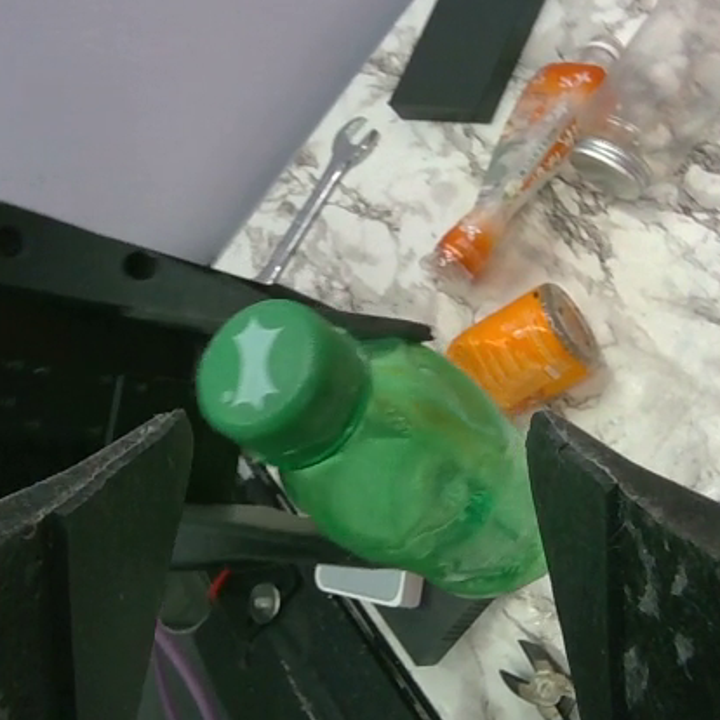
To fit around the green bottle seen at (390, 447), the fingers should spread 0.052 m.
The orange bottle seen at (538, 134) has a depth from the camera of 0.468 m.
